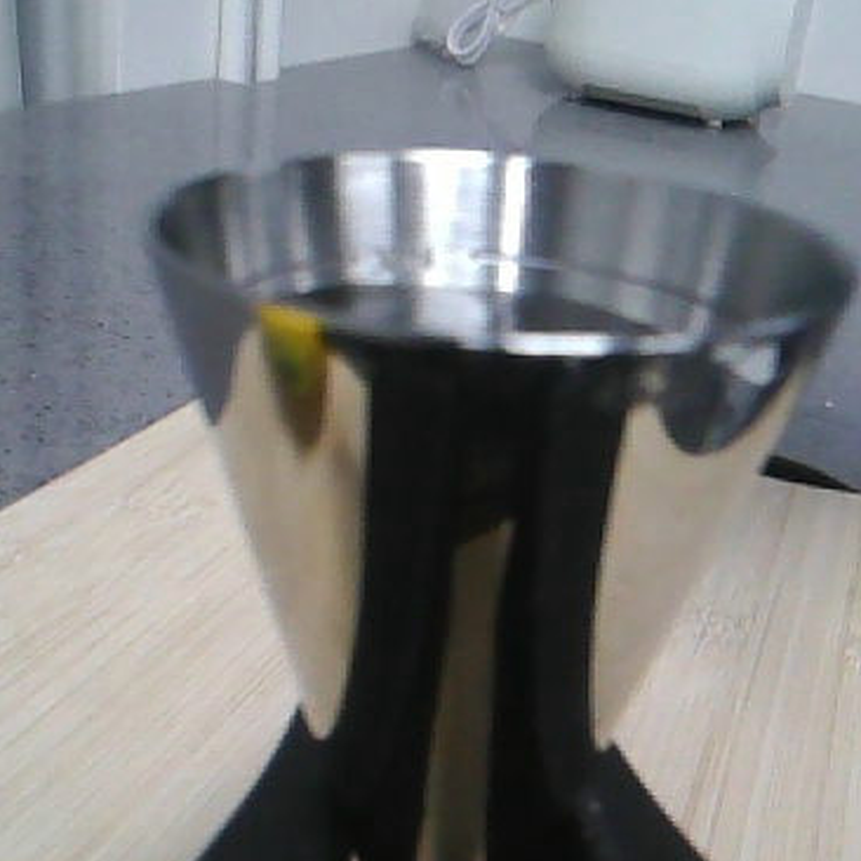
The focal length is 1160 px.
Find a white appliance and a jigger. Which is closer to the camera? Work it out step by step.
White appliance: pixel (666, 24), depth: about 92.5 cm
Jigger: pixel (499, 382), depth: about 5.8 cm
Comparison: 5.8 < 92.5
Closer to the camera: jigger
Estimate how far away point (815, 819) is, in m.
0.20
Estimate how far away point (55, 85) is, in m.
0.72
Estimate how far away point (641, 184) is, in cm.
10.7
